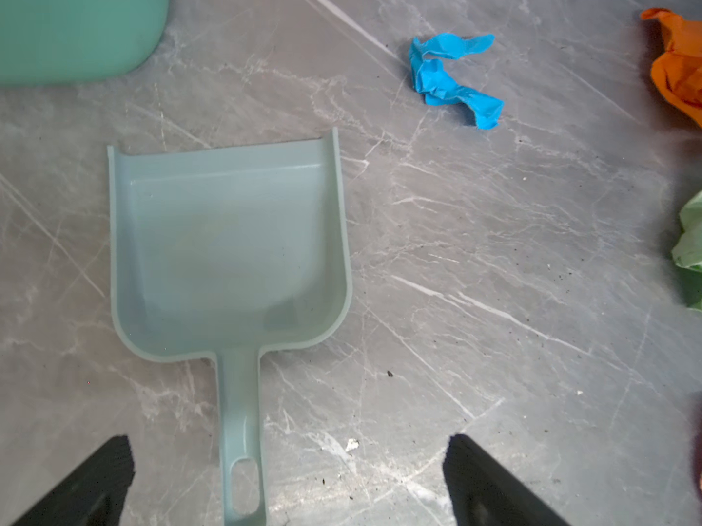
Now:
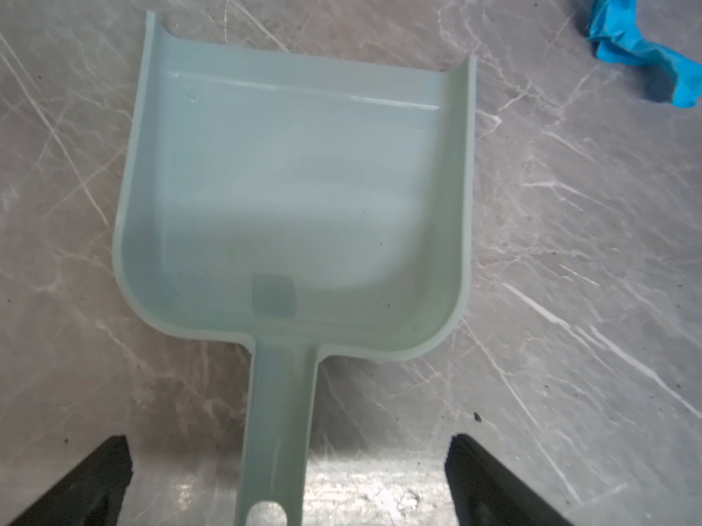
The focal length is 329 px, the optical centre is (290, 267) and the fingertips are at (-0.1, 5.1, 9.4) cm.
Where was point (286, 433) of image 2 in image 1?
[248, 411]
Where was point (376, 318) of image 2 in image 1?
[305, 319]
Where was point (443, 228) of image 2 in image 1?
[333, 246]
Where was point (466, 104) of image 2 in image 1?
[334, 161]
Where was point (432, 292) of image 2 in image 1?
[336, 292]
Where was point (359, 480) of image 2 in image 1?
[314, 437]
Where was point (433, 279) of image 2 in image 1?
[334, 283]
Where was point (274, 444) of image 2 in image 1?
[242, 420]
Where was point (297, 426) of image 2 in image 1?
[254, 404]
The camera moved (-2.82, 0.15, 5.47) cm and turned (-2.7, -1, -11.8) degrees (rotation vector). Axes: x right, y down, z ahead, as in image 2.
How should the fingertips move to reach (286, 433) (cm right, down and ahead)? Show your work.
Same point in image 1: (248, 411)
Lens distortion: small
Corrected for the turn = (248, 411) rotated by (2.7, 1, 11.8) degrees = (228, 382)
Shift in x = 228 - 286 = -58 px
Pixels from centre = 228 - 290 = -62 px
Depth = (focal length × move right - pixels from centre × move ahead) / shift = (329 × (-2.82) - (-62) × 5.47) / (-58) = (-927.78 - (-339.14)) / (-58) = -588.64 / (-58) = 10.1 cm
Right of the camera ≈ -0.1 cm
Down from the camera ≈ 4.8 cm
Offset = (right, down, depth) - fingertips = (-0.1, 4.8, 10.1) - (-0.1, 5.1, 9.4) = (0.0, -0.3, 0.7) cm
Would closing now pinch that exact spot? maybe
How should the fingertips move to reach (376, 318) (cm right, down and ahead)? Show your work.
Same point in image 1: (305, 319)
Lens distortion: small
Corrected for the turn = (305, 319) rotated by (2.7, 1, 11.8) degrees = (301, 306)
Shift in x = 301 - 376 = -75 px
Pixels from centre = 301 - 290 = 11 px
Depth = (focal length × move right - pixels from centre × move ahead) / shift = (329 × (-2.82) - 11 × 5.47) / (-75) = (-927.78 - 60.17) / (-75) = -987.95 / (-75) = 13.2 cm
Right of the camera ≈ 3.5 cm
Down from the camera ≈ 1.9 cm
Offset = (right, down, depth) - fingertips = (3.5, 1.9, 13.2) - (-0.1, 5.1, 9.4) = (3.6, -3.2, 3.8) cm
Would closing now pinch that exact spot? no
